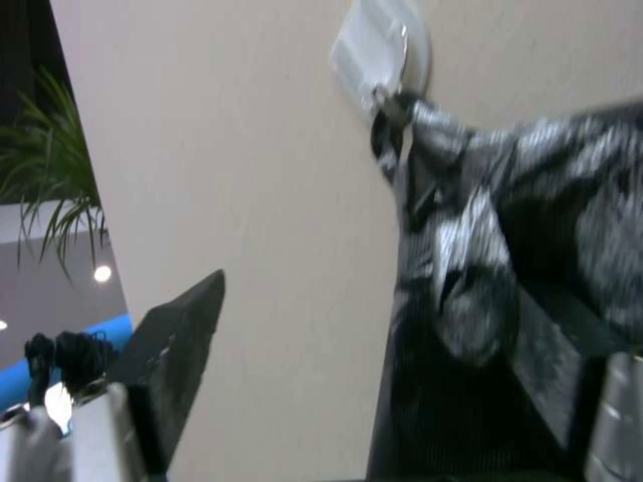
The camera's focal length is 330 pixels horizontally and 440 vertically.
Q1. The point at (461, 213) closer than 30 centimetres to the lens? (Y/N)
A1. Y

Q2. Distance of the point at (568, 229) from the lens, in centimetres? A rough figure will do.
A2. 9

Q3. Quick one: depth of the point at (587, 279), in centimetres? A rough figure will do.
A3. 9

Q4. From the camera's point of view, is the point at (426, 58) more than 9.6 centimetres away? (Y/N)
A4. Y

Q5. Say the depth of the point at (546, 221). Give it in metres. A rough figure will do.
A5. 0.09

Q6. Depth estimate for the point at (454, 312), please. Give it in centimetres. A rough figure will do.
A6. 11

